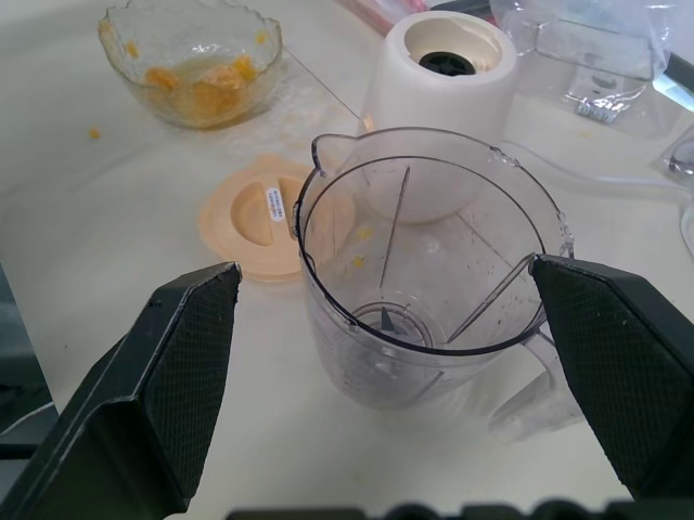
Input: Can you tell how far the spot at (266, 131) is from the camera? Report lengths in millimetres.
Output: approximately 458 mm
Input: the camera and the spot at (537, 274) less than 75 mm apart?
Output: no
Input: From where this photo was taken, how far away is the spot at (177, 142)? Report lengths in millimetres.
Output: approximately 439 mm
Input: I'd like to know which is nearer the camera: the spot at (152, 361) or the spot at (400, 197).
Output: the spot at (152, 361)
